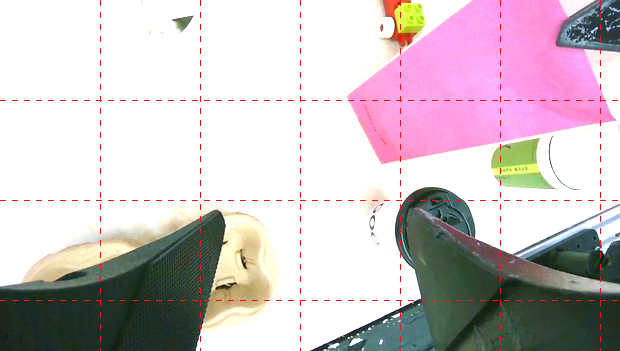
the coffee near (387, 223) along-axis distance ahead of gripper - 4 inches
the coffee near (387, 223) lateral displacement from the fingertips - 3 inches right
